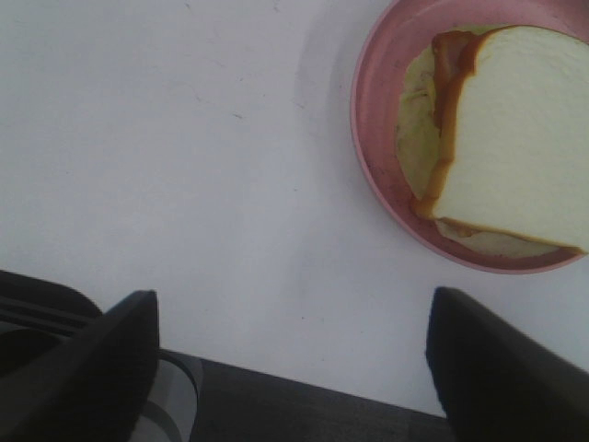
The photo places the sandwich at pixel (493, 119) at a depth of 28.4cm.
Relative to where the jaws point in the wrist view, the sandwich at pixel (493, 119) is 1.9cm up.
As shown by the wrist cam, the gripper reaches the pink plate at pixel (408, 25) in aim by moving up.
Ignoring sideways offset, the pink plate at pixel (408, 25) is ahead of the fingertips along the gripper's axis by 24.1cm.
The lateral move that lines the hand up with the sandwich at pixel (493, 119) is 12.6cm right.
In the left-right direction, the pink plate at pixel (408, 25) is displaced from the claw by 8.4cm right.
